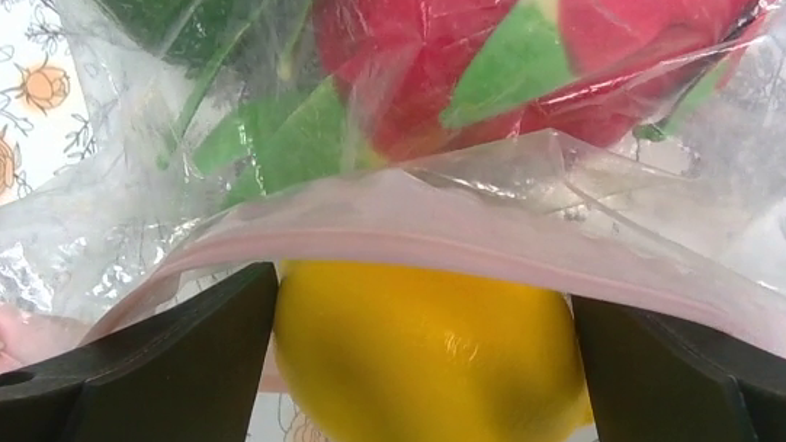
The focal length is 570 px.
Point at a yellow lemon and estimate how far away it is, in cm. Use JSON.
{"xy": [427, 381], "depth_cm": 12.3}
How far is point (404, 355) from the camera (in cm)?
12.4
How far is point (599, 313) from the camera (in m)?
0.126
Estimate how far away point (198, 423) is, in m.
0.100
